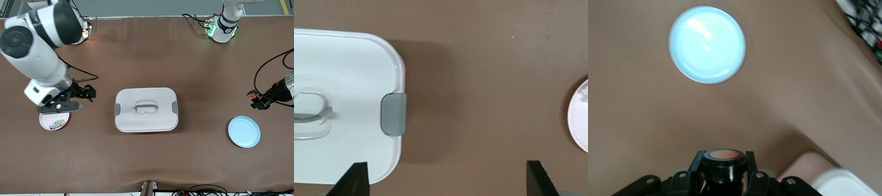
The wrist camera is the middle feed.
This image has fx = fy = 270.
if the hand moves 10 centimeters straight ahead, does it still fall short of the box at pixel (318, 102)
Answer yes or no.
Yes
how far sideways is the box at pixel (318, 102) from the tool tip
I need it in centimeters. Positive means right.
-21.0
